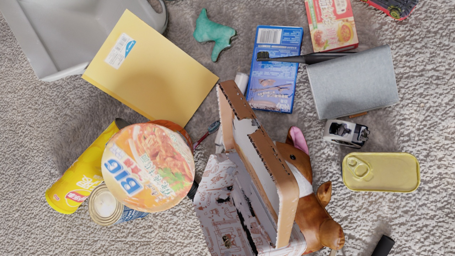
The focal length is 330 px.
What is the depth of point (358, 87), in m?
0.52
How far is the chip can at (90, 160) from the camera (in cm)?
65.8
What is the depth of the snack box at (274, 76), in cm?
59.6
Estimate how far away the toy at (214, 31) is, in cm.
63.9
